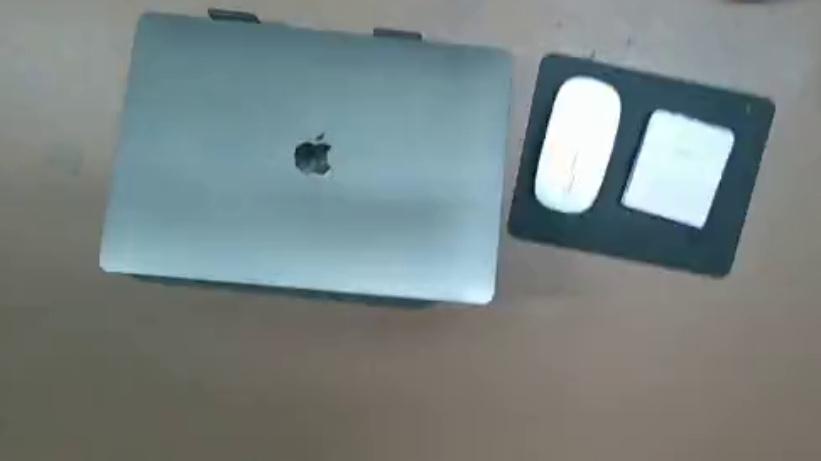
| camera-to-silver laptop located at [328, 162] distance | 516 mm |
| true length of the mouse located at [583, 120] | 114 mm |
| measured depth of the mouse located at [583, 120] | 545 mm |
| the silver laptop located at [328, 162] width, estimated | 208 mm |
